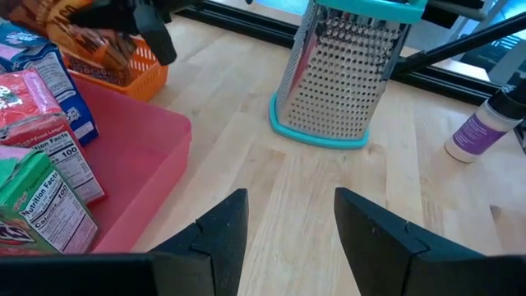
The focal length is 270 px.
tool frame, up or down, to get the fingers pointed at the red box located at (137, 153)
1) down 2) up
1
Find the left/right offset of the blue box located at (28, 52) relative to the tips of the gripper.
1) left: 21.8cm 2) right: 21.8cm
1
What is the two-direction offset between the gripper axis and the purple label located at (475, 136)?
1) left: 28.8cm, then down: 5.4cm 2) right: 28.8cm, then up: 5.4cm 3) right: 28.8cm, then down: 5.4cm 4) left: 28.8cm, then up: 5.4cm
3
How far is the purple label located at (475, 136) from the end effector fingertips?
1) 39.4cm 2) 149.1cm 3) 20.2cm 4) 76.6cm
1
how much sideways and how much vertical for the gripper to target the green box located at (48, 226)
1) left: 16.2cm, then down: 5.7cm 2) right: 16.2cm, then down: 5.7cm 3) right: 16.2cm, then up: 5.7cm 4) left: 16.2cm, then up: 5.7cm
1
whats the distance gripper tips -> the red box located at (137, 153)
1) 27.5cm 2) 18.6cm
1
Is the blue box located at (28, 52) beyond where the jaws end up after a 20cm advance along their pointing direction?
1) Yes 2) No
2
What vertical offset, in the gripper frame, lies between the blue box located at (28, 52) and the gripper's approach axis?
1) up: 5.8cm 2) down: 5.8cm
1
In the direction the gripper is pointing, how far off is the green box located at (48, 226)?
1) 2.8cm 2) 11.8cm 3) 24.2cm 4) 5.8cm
4
